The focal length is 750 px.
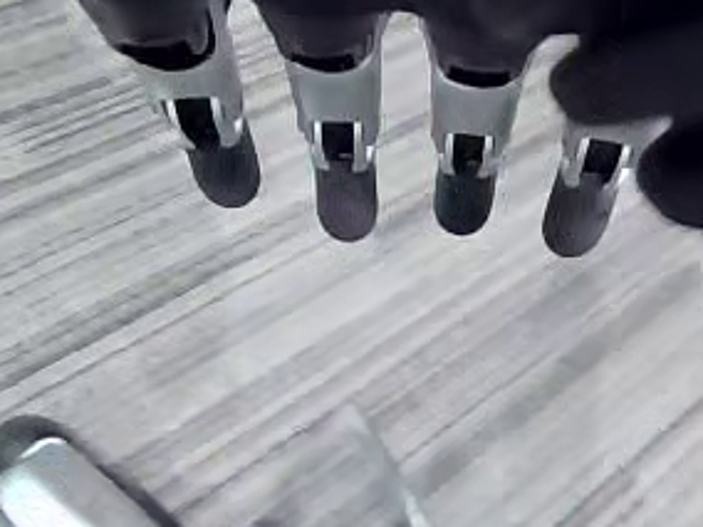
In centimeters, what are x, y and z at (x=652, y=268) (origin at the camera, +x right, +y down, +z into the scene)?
(30.3, 0.4, 72.2)

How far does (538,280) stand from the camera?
2.258ft

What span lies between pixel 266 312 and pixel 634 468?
372 mm

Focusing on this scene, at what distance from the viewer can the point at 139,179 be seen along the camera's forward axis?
630 millimetres

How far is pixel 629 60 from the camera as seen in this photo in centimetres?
6.8

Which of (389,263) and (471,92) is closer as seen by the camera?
(471,92)

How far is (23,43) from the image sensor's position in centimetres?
63.7

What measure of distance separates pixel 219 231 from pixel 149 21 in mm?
519

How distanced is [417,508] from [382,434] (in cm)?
6.9

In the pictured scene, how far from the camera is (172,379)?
0.596 meters

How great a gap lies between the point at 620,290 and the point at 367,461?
0.302 metres

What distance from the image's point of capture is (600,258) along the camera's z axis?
2.328ft

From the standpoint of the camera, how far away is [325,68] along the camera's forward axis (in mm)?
152

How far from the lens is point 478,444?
25.11 inches

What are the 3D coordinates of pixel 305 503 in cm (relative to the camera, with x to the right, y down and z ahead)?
(-3.6, 19.1, 59.5)

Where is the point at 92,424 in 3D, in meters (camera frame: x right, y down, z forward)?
(-0.185, 0.119, 0.578)

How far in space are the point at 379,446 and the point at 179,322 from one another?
18.6cm

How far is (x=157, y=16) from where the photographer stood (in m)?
0.117

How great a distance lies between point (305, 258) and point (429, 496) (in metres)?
0.226

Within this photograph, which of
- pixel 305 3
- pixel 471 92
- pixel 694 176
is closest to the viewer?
pixel 694 176

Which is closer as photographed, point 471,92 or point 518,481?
point 471,92

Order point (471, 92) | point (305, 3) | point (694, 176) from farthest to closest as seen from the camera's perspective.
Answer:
point (471, 92) > point (305, 3) > point (694, 176)

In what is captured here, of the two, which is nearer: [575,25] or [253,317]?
[575,25]
